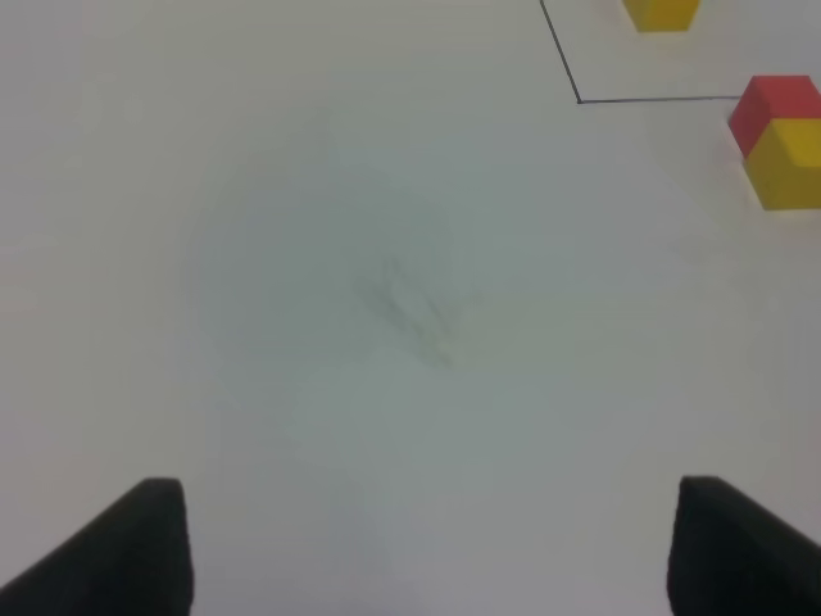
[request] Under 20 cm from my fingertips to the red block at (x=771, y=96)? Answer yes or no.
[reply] No
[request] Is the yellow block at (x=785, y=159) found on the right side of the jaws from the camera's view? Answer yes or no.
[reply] Yes
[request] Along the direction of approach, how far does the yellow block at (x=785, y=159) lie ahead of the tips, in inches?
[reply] 12.4
